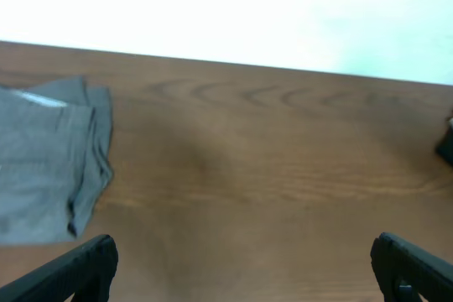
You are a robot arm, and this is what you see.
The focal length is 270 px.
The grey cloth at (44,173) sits 440 mm from the gripper's fingertips.
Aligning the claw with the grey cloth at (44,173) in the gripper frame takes 306 mm to the left and 139 mm down.
